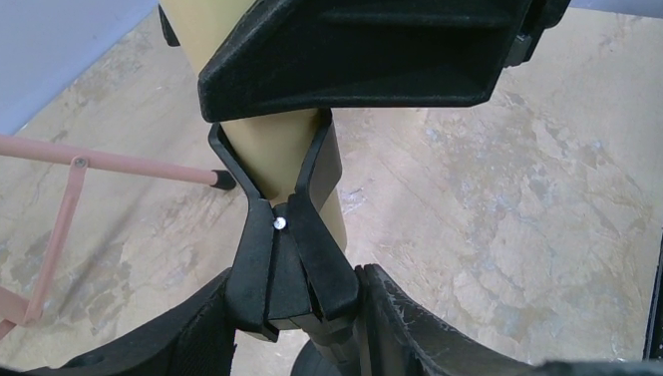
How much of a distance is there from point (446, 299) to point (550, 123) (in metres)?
0.213

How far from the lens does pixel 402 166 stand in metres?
0.418

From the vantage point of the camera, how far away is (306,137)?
13.7 cm

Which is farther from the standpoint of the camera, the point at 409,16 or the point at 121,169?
the point at 121,169

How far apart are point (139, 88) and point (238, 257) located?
1.689ft

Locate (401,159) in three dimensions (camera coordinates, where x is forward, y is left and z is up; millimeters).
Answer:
(424, -68, 28)

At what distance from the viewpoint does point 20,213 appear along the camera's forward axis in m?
0.461

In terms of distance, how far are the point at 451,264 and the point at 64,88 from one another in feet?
1.939

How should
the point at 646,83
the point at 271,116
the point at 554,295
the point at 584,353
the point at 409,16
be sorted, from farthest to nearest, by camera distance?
the point at 646,83 → the point at 554,295 → the point at 584,353 → the point at 271,116 → the point at 409,16

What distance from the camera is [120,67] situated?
60.0 centimetres

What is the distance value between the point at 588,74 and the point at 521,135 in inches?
4.46

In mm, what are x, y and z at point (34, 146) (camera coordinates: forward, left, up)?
(279, 197, 28)

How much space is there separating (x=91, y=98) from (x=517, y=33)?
59.0cm

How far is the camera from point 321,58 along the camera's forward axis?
107 millimetres

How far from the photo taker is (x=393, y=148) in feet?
1.422

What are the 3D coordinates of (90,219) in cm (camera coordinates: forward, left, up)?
(43.9, 25.1, -3.3)

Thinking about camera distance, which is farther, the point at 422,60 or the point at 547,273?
the point at 547,273

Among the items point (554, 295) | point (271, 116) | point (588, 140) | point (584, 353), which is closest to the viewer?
point (271, 116)

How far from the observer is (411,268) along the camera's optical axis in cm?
35.4

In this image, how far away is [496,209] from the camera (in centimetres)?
37.4

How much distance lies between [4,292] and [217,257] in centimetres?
16.3

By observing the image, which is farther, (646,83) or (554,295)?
(646,83)

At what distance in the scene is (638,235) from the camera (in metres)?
0.340
